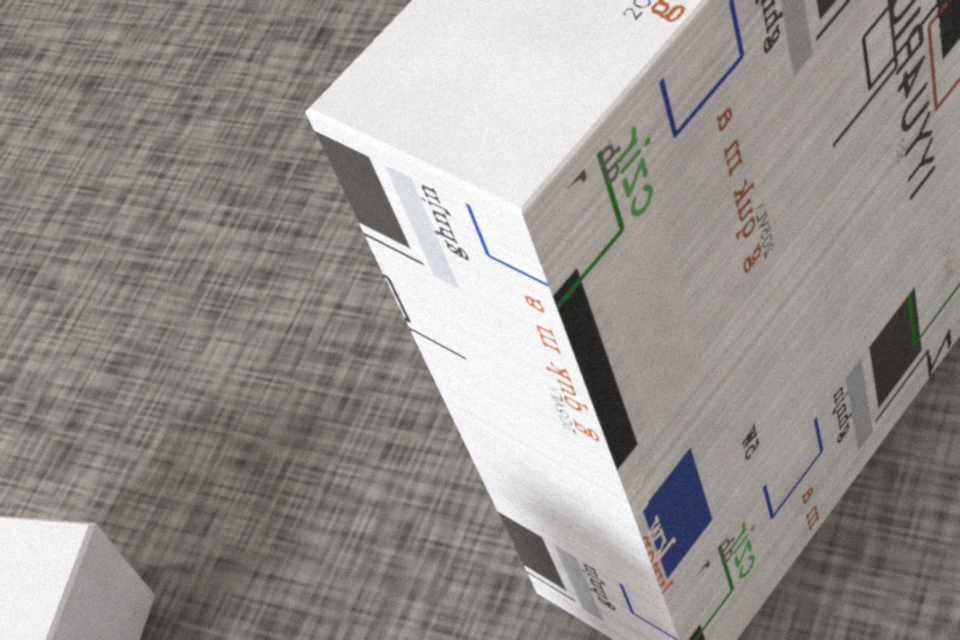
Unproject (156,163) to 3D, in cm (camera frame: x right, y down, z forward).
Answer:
(-12.1, -5.9, 69.6)

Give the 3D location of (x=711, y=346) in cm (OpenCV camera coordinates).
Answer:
(5.4, 0.6, 43.5)

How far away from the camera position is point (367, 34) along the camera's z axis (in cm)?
70.9

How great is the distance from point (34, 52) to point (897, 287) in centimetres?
39.5

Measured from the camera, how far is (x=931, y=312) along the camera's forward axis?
0.536 meters

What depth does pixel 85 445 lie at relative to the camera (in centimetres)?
62.4

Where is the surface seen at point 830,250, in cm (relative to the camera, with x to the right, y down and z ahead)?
(8.8, -1.7, 46.5)

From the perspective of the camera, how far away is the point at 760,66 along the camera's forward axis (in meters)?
0.399

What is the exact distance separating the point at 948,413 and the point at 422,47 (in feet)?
0.781

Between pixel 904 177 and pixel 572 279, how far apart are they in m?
0.144

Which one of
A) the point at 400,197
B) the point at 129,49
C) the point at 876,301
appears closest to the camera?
the point at 400,197

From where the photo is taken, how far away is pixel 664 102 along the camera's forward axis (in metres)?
0.375

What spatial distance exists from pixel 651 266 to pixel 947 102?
0.129 meters

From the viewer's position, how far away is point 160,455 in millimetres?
614

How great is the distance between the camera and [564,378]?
0.401 metres

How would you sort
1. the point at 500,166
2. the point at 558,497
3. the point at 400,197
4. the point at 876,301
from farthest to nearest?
the point at 876,301 → the point at 558,497 → the point at 400,197 → the point at 500,166

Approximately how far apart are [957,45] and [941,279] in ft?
0.270

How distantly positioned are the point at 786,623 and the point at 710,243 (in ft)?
0.500

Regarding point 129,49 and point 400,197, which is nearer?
point 400,197

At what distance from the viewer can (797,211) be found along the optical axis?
44.2cm

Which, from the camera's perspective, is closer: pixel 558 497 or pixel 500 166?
pixel 500 166

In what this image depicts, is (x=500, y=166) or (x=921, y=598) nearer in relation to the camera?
(x=500, y=166)

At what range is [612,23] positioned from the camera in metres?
0.374
